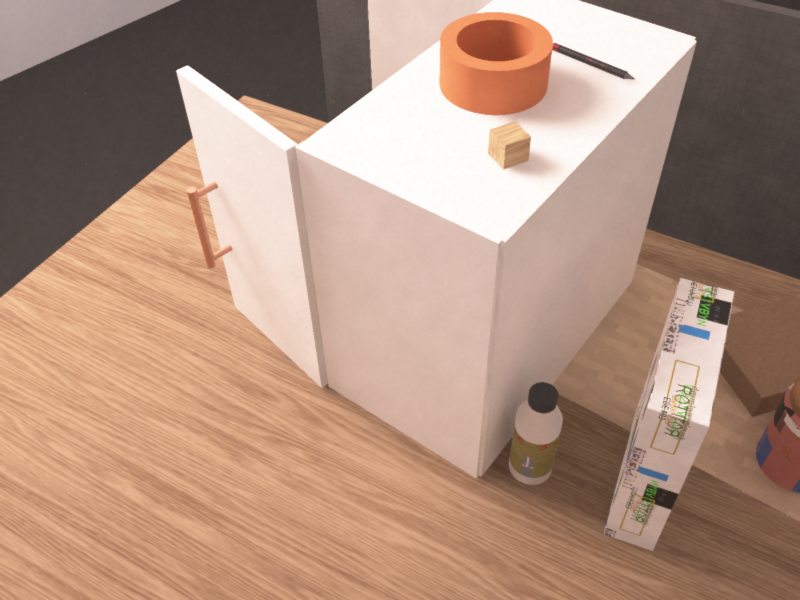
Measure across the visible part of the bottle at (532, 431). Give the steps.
Physical span ~ 4.5 cm
Endpoints: (514, 429), (558, 436)
Span in the image = sqrt((558 - 514)**2 + (436 - 429)**2) = 45 px
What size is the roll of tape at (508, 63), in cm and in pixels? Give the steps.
Physical span ~ 10.4 cm
Endpoints: (439, 63), (550, 63)
Span in the image = 550 - 439 = 111 px
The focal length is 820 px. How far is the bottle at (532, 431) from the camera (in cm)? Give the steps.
Distance from the camera = focal length * physical span / span in the image = 820 * 4.5 / 45 = 82.0 cm
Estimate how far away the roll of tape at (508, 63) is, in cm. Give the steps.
Distance from the camera = focal length * physical span / span in the image = 820 * 10.4 / 111 = 76.8 cm
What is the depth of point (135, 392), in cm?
102.2
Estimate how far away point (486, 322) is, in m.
0.737
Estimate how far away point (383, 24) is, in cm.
105.9
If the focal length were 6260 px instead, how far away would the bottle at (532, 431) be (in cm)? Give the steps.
Distance from the camera = focal length * physical span / span in the image = 6260 * 4.5 / 45 = 626.0 cm
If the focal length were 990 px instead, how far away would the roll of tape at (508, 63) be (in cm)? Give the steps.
Distance from the camera = focal length * physical span / span in the image = 990 * 10.4 / 111 = 92.8 cm
